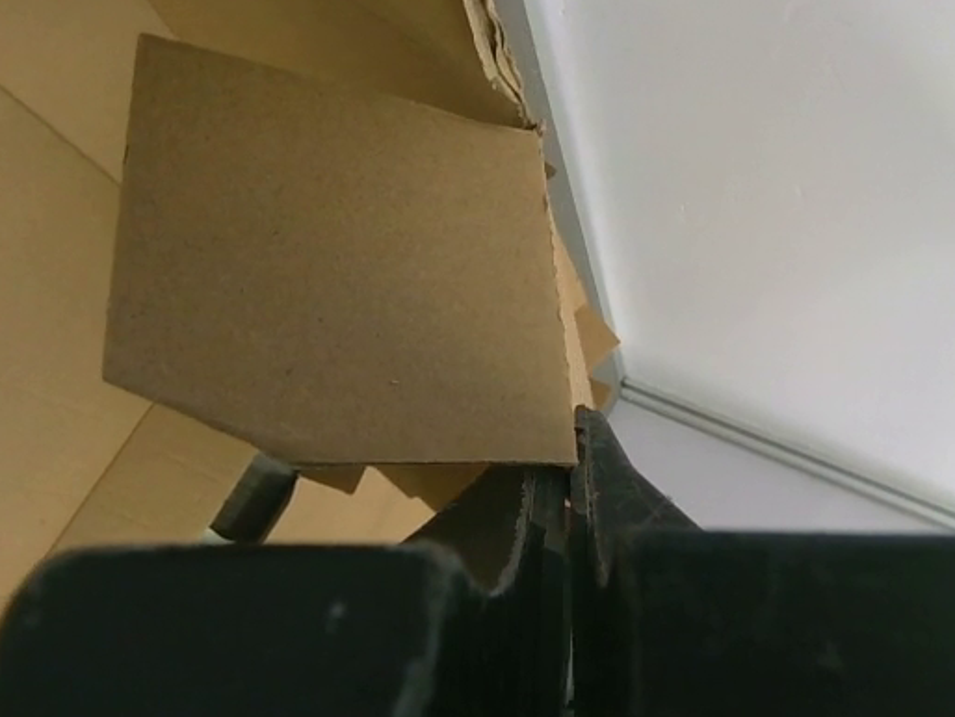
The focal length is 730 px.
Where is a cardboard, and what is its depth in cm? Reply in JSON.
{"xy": [337, 279], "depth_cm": 11.0}
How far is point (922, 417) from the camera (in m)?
0.828
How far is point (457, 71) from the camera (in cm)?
12.3
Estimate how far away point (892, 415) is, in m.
0.855
